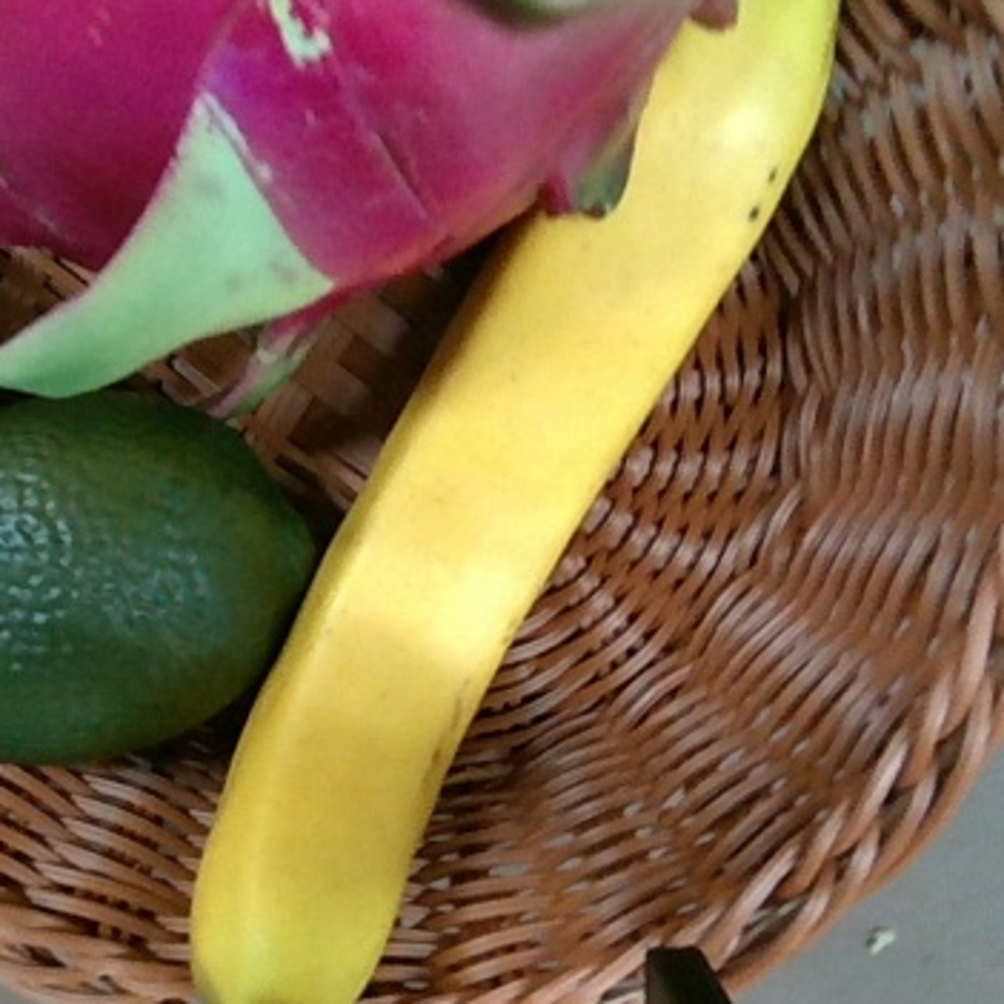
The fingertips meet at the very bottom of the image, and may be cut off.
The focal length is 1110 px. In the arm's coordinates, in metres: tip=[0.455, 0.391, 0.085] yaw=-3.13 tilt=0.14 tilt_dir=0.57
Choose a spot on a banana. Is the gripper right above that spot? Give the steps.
Banana: pixel (459, 567)
Where the gripper would land: (330, 941)
Offset right in the picture ≈ 0.019 m
Offset up in the picture ≈ 0.055 m
Picture right, in the arm's axes = (cos(yaw), sin(yaw)) = (cos(-3.13), sin(-3.13)) = (-1.000, -0.012)
Picture up, in the arm's axes = (-sin(yaw), cos(yaw)) = (0.012, -1.000)
Move = offset right × picture right + offset up × picture up = 0.019 × (-1.000, -0.012) + 0.055 × (0.012, -1.000) = (-0.018, -0.055) m
Goal = tip + move = (0.455, 0.391) + (-0.018, -0.055) = (0.437, 0.336) m
Length of the move = √((-0.018)² + (-0.055)²) = 0.058 m
Lined up (within 0.02 m)? 0.058 ≥ 0.02, so no
